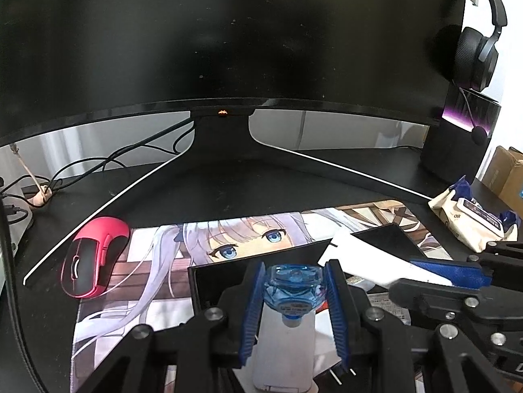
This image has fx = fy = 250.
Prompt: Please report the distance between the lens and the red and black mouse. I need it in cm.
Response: 17.6 cm

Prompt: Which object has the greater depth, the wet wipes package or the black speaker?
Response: the black speaker

